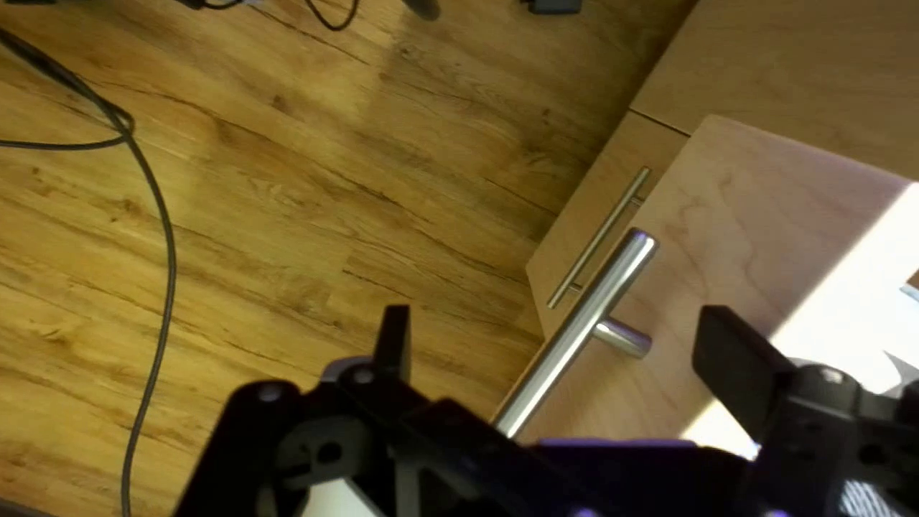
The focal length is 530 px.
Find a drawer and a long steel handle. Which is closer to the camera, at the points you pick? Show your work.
Drawer: pixel (646, 144), depth ≈ 70.8 cm
Long steel handle: pixel (642, 174), depth ≈ 61.7 cm
Comparison: 61.7 < 70.8
Answer: long steel handle
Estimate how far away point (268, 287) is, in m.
1.045
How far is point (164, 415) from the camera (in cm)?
116.3
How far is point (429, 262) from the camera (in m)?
1.022
